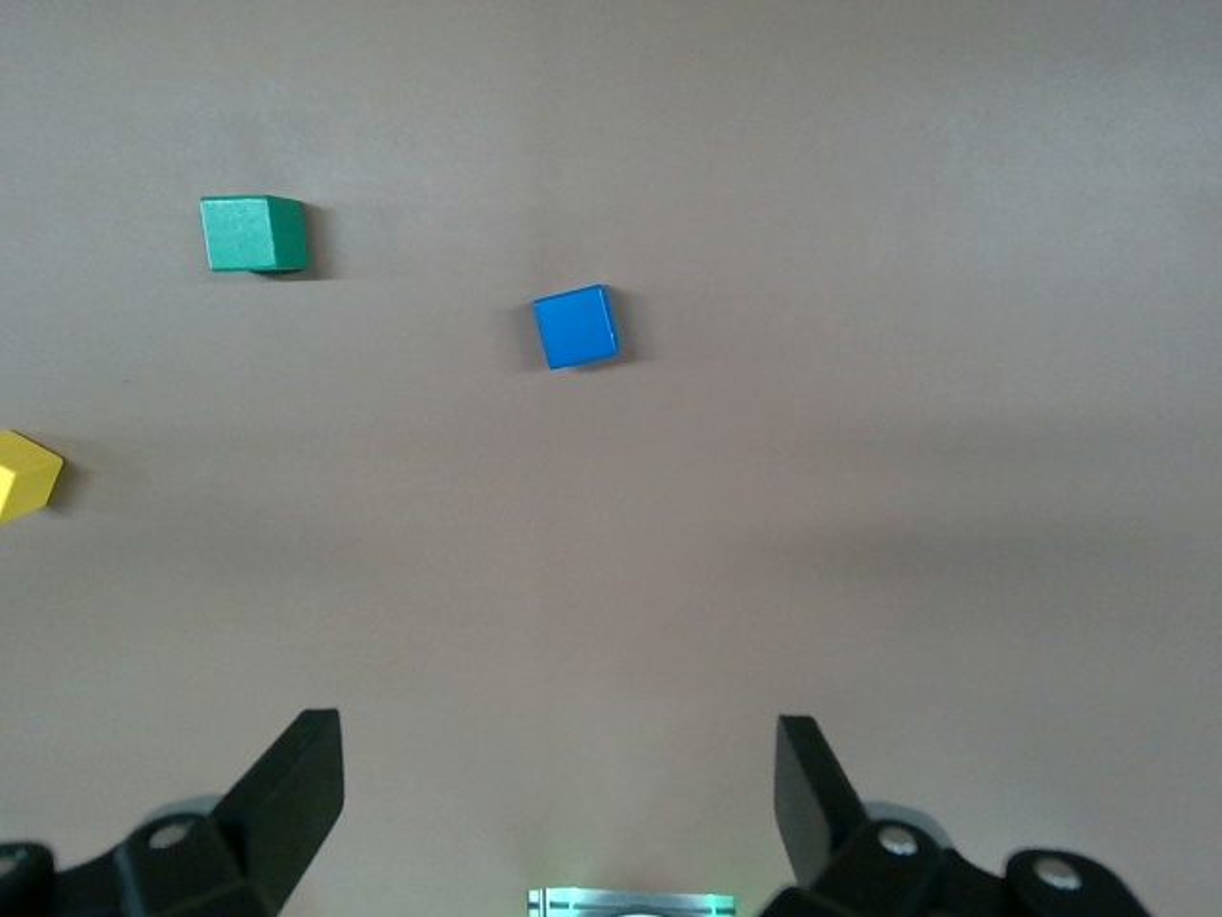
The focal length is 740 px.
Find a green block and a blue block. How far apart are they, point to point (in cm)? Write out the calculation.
Green block: at (254, 234), depth ≈ 50.2 cm
Blue block: at (575, 325), depth ≈ 51.2 cm
Difference across the image ≈ 22.8 cm
Depth difference = 51.2 − 50.2 = 1.0 cm
Straight-line distance = √(difference across the image² + depth difference²) = √(22.8² + 1.0²) = 22.8 cm
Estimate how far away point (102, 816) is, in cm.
69.1
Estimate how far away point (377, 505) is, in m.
0.601
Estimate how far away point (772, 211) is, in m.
0.532
